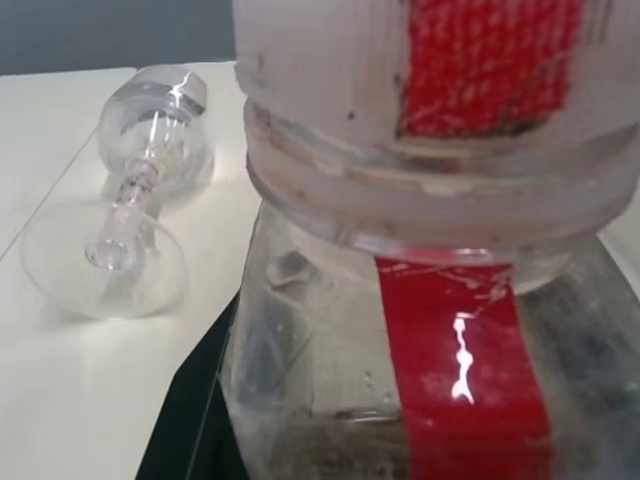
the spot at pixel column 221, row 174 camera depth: 33.2 centimeters
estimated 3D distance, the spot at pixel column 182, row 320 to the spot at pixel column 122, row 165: 14.2 centimeters
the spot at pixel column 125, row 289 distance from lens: 26.0 centimeters
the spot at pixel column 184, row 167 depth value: 33.7 centimeters
